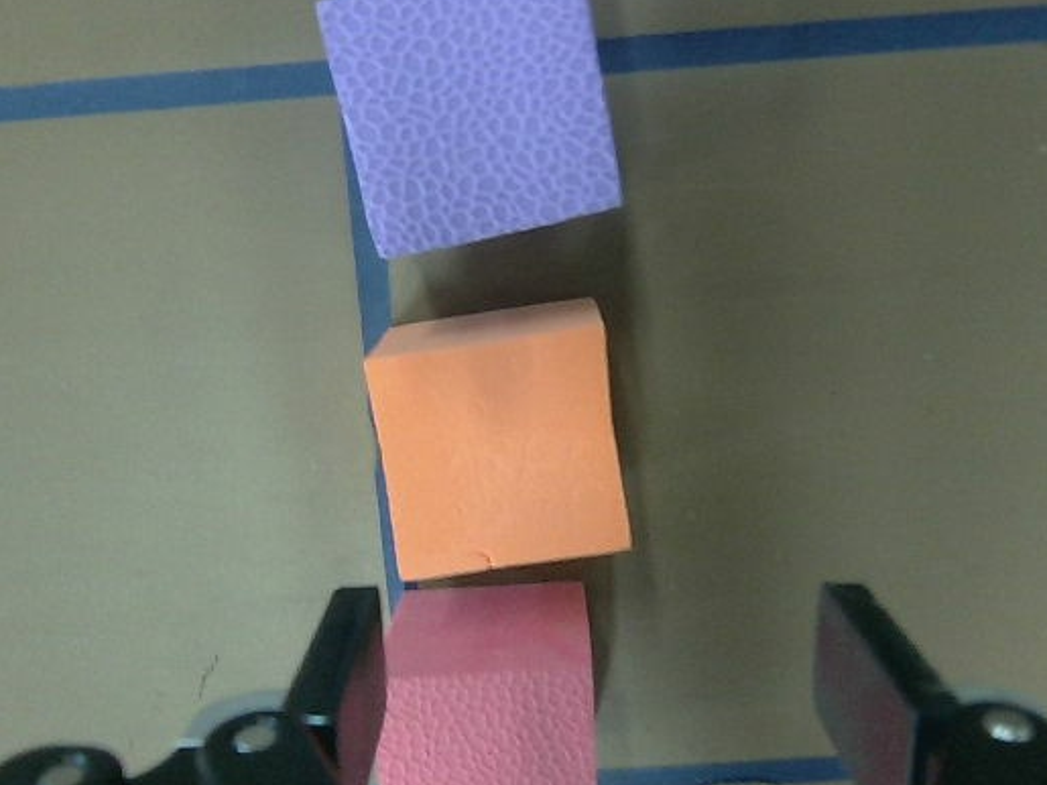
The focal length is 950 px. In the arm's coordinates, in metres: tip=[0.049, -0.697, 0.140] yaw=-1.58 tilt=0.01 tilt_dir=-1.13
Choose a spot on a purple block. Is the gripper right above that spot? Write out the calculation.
Purple block: at (464, 68)
Going straight down, the gripper lands at: (583, 475)
Gap right in the image ≈ -0.027 m
Gap up in the image ≈ 0.099 m
Image right, in the arm's axes = (cos(yaw), sin(yaw)) = (cos(-1.58), sin(-1.58)) = (-0.009, -1.000)
Image up, in the arm's axes = (-sin(yaw), cos(yaw)) = (1.000, -0.009)
Move = gap right · image right + gap up · image up = -0.027 · (-0.009, -1.000) + 0.099 · (1.000, -0.009) = (0.099, 0.026) m
Target = tip + move = (0.049, -0.697) + (0.099, 0.026) = (0.148, -0.671) m
Length of the move = √(0.099² + 0.026²) = 0.102 m
Lined up (within 0.02 m)? 0.102 ≥ 0.02, so no
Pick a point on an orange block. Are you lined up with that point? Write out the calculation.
Orange block: at (490, 403)
Going straight down, the gripper lands at: (583, 475)
Gap right in the image ≈ -0.023 m
Gap up in the image ≈ 0.020 m
Image right, in the arm's axes = (cos(yaw), sin(yaw)) = (cos(-1.58), sin(-1.58)) = (-0.009, -1.000)
Image up, in the arm's axes = (-sin(yaw), cos(yaw)) = (1.000, -0.009)
Move = gap right · image right + gap up · image up = -0.023 · (-0.009, -1.000) + 0.020 · (1.000, -0.009) = (0.020, 0.023) m
Target = tip + move = (0.049, -0.697) + (0.020, 0.023) = (0.069, -0.674) m
Length of the move = √(0.020² + 0.023²) = 0.030 m
Lined up (within 0.02 m)? 0.030 ≥ 0.02, so no
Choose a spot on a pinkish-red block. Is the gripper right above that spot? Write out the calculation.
Pinkish-red block: at (486, 761)
Going straight down, the gripper lands at: (583, 475)
Gap right in the image ≈ -0.027 m
Gap up in the image ≈ -0.081 m
Image right, in the arm's axes = (cos(yaw), sin(yaw)) = (cos(-1.58), sin(-1.58)) = (-0.009, -1.000)
Image up, in the arm's axes = (-sin(yaw), cos(yaw)) = (1.000, -0.009)
Move = gap right · image right + gap up · image up = -0.027 · (-0.009, -1.000) + (-0.081) · (1.000, -0.009) = (-0.081, 0.028) m
Target = tip + move = (0.049, -0.697) + (-0.081, 0.028) = (-0.032, -0.669) m
Length of the move = √((-0.081)² + 0.028²) = 0.086 m
Lined up (within 0.02 m)? 0.086 ≥ 0.02, so no
